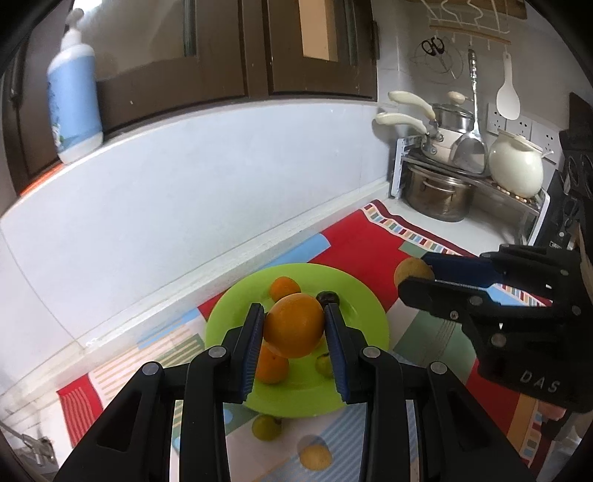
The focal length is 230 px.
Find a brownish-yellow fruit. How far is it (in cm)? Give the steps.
Location: (293, 325)
Edges: (268, 312), (320, 338)
Apparent span = √((320 - 268)² + (338 - 312)²) = 58 px
True span ≈ 2.9 cm
Depth = focal length × true span / apparent span = 230 × 2.9 / 58 = 11.5 cm
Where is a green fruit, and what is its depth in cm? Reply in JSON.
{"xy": [266, 427], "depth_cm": 16.1}
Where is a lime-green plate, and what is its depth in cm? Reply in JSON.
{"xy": [305, 394], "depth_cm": 19.5}
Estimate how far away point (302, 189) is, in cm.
35.9
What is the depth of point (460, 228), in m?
0.44
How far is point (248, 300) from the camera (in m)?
0.30
